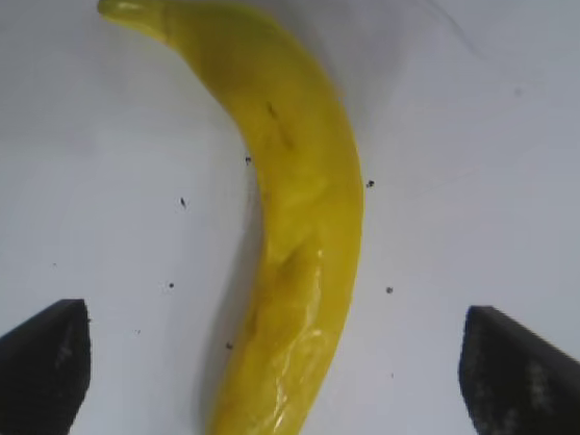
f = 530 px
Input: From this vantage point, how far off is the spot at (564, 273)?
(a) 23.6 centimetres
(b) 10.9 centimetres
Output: (a) 23.6 centimetres
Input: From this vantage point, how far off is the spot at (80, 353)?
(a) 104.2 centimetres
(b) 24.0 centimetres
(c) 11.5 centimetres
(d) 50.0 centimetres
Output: (c) 11.5 centimetres
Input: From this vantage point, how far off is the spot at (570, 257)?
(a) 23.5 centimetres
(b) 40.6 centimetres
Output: (a) 23.5 centimetres
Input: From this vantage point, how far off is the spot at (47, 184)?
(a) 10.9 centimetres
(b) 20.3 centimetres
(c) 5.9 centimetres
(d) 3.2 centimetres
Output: (b) 20.3 centimetres
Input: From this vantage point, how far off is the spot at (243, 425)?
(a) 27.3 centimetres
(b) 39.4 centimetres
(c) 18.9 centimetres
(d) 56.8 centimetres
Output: (c) 18.9 centimetres
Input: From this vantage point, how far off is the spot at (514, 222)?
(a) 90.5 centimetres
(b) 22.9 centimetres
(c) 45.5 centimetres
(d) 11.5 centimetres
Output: (b) 22.9 centimetres
